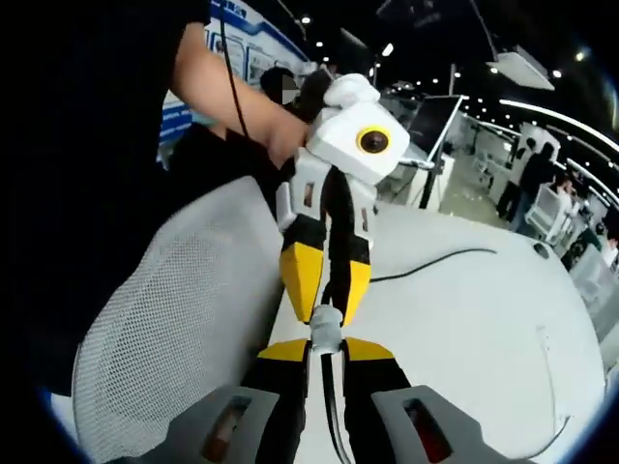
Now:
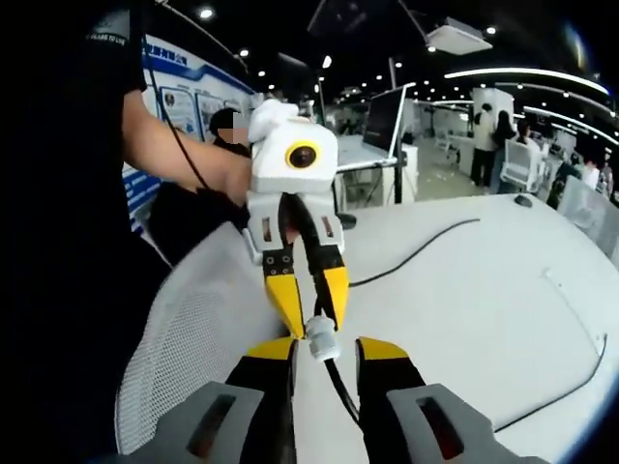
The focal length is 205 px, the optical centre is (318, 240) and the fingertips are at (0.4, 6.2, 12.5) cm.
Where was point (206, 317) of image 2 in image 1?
[201, 266]
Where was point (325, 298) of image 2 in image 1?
[337, 288]
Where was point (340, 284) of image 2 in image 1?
[362, 281]
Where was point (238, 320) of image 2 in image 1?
[233, 278]
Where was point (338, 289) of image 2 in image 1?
[358, 285]
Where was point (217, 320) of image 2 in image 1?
[211, 272]
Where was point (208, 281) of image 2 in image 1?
[213, 230]
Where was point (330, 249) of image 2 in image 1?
[361, 243]
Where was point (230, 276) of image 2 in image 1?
[236, 232]
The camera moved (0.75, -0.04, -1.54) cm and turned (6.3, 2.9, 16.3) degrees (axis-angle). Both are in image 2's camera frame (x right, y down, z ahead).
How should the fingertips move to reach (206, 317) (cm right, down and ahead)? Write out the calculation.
In image 1: (201, 266)
Lens distortion: too large to triangulate
Depth by eye ≈ 22.4 cm
Right of the camera ≈ -14.5 cm
Down from the camera ≈ 10.0 cm
Offset = (right, down, depth) − fingertips = (-14.5, 10.0, 22.4) − (0.4, 6.2, 12.5) = (-14.9, 3.8, 9.9) cm
Between the fingers? no
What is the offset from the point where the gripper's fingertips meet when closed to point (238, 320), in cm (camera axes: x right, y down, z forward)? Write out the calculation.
In image 1: (233, 278)
Lens distortion: too large to triangulate
Depth by eye ≈ 26.5 cm
Right of the camera ≈ -11.6 cm
Down from the camera ≈ 11.6 cm
Offset = (right, down, depth) − fingertips = (-11.6, 11.6, 26.5) − (0.4, 6.2, 12.5) = (-12.0, 5.4, 14.0) cm
Between the fingers? no
